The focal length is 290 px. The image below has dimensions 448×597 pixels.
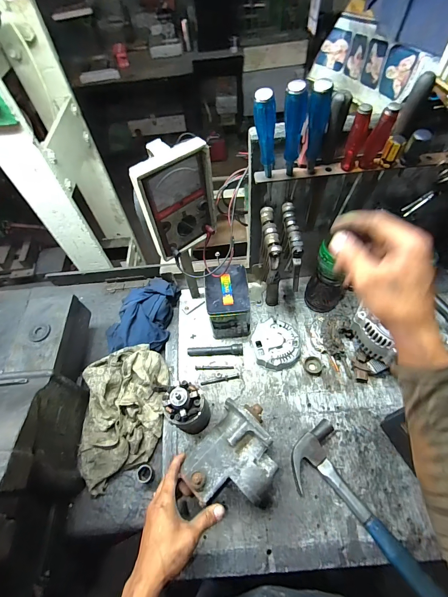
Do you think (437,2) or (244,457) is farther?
(437,2)

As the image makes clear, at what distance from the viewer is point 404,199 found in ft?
1.977

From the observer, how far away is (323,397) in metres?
0.627

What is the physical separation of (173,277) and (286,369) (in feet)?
1.173

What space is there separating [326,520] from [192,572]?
244mm

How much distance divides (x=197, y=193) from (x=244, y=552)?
611 mm

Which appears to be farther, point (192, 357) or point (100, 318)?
point (100, 318)

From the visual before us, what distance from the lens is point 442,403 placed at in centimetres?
26.8

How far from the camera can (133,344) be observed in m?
0.708

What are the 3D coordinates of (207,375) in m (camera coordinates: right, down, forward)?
(-0.037, 0.175, 0.670)

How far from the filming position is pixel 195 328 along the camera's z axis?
0.739 meters

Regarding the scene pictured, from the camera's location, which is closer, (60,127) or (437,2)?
(437,2)

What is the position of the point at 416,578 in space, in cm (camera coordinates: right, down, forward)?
(29.4, 42.9, 45.0)

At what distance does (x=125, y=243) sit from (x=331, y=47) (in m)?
1.038

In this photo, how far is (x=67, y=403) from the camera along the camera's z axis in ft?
1.879

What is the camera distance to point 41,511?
0.497m

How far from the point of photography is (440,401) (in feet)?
0.884

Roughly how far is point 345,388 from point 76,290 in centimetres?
75.4

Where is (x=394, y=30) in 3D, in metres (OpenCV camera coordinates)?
(0.384, -0.606, 0.662)

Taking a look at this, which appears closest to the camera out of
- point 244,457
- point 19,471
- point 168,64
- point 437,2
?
point 19,471

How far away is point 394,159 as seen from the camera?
0.452 m

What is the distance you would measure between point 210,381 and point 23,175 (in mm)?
661

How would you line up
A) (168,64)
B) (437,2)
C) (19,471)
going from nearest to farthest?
(19,471) → (437,2) → (168,64)
